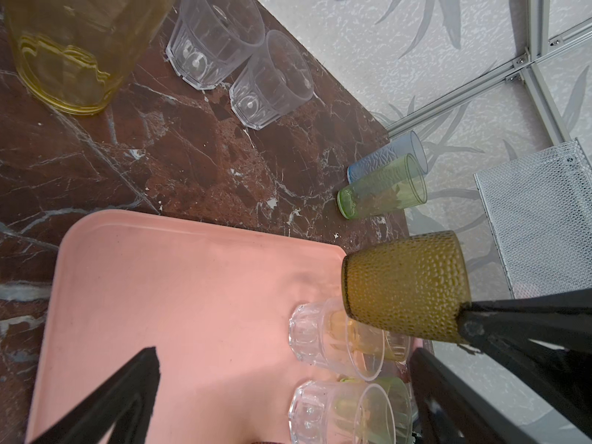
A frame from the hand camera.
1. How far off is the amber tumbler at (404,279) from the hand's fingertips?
The amber tumbler at (404,279) is 111 mm away.
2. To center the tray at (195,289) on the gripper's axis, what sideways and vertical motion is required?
The sideways and vertical offset from the gripper's axis to the tray at (195,289) is 86 mm to the left and 77 mm down.
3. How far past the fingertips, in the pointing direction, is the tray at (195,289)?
129 mm in the pointing direction.
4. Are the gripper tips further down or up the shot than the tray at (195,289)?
The gripper tips are further down in the shot.
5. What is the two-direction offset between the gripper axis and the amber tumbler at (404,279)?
Shift 82 mm to the right and 21 mm down.
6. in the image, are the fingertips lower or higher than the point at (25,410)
The fingertips are higher in the image.
